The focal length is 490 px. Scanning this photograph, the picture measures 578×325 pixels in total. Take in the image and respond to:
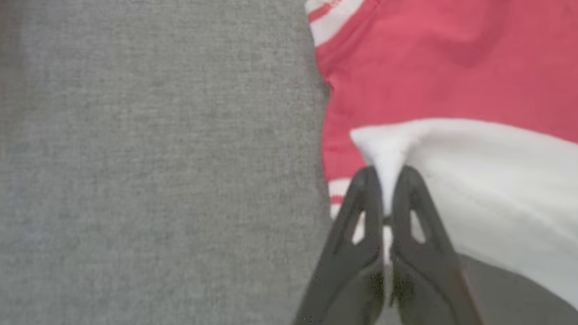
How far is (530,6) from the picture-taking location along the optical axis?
202 mm

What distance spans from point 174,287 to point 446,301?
123mm

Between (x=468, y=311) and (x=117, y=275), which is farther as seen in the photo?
(x=117, y=275)

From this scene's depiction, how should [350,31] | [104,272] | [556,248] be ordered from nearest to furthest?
[556,248] → [104,272] → [350,31]

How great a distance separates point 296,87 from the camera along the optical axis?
0.195m

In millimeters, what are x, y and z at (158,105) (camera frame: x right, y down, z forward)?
(-46, -21, 188)

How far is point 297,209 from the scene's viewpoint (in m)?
0.184

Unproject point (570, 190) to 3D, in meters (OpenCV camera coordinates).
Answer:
(0.076, 0.008, 0.121)

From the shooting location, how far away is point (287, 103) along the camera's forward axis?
193 millimetres

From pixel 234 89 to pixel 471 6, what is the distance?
107 millimetres

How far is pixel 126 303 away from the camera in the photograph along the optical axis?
0.568 feet

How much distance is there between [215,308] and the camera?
175mm

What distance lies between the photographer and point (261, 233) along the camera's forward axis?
18.2cm

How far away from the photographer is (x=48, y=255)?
6.83 inches

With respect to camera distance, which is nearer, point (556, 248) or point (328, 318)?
point (328, 318)

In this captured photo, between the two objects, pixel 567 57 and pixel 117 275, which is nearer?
pixel 117 275

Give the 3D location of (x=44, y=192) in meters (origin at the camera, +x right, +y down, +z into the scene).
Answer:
(-0.079, 0.010, 0.178)

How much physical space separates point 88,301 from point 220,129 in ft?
0.232

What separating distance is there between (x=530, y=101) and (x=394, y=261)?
15.2cm

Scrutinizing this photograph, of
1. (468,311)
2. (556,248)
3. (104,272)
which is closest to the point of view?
(468,311)

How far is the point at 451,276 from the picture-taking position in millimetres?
73

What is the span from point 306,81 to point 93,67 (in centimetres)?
7.7

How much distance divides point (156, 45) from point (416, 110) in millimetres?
103
